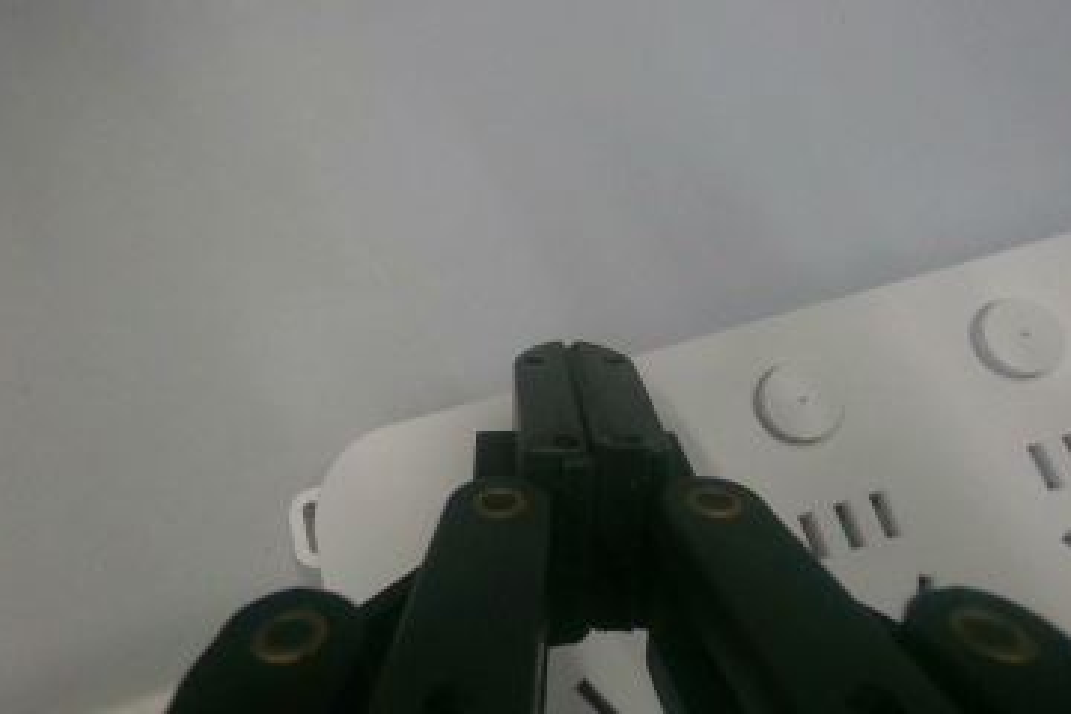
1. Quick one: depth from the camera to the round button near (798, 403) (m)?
about 0.112 m
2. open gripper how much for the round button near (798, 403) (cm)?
about 1.4 cm
